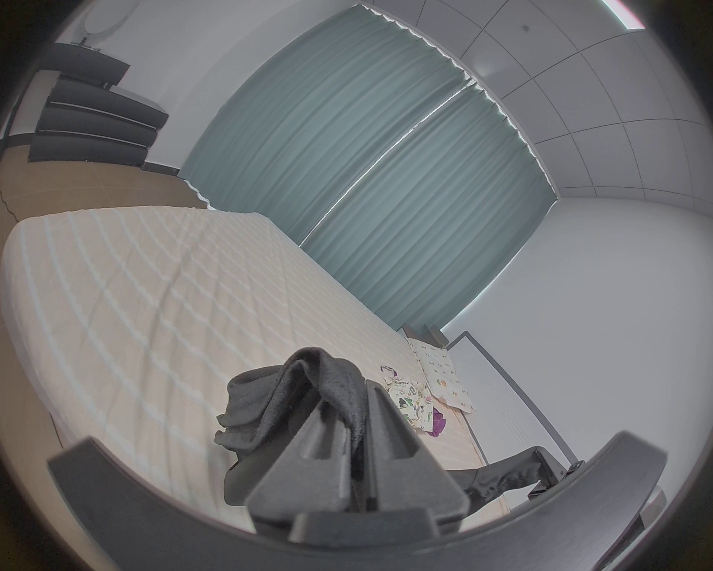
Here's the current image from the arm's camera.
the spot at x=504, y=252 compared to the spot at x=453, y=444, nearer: the spot at x=453, y=444
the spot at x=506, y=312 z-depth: 1.44 m
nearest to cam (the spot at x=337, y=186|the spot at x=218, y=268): the spot at x=218, y=268
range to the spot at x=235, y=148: 1.41 m
